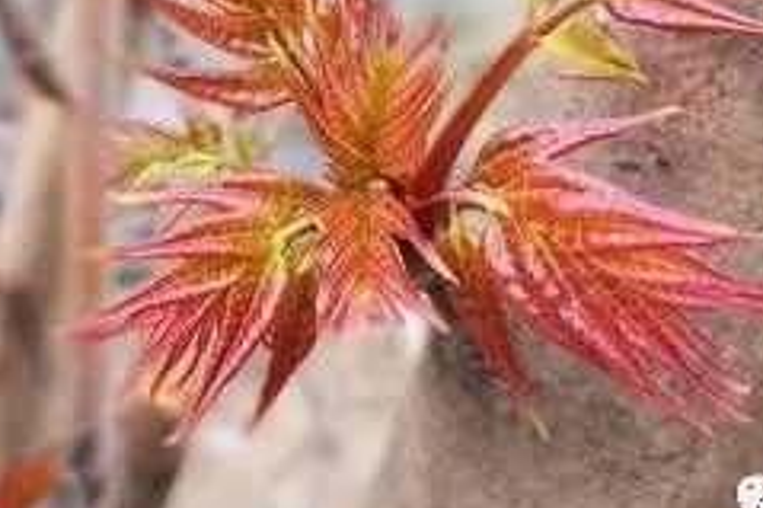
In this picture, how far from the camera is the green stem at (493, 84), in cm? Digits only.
43.7
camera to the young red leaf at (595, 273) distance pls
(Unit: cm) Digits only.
42.6
